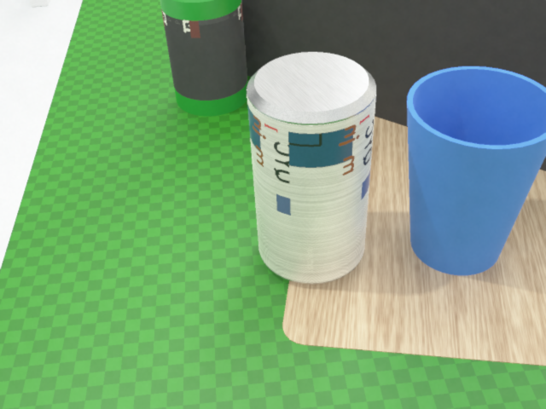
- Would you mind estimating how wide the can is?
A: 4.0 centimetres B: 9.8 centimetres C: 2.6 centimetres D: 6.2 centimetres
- D
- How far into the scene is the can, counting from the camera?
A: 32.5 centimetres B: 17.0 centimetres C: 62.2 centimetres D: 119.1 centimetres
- A
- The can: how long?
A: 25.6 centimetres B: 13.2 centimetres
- B
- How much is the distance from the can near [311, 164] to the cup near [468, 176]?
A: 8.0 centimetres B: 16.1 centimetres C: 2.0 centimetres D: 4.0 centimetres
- A
